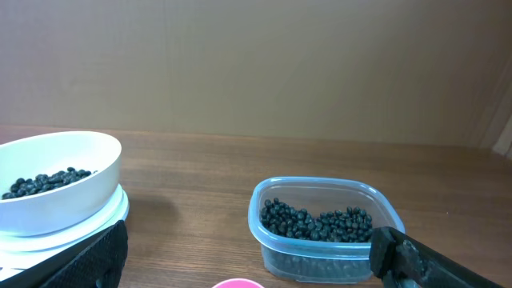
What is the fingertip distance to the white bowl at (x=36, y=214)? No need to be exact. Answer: ~269 millimeters
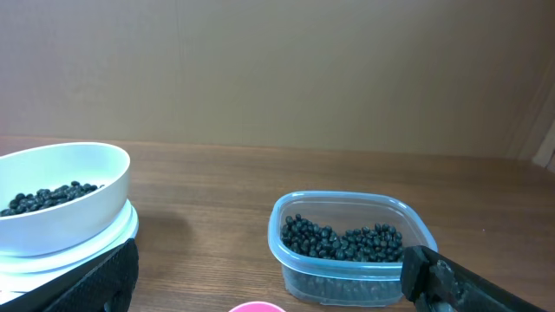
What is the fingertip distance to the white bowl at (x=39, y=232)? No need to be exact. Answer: ~269 millimeters
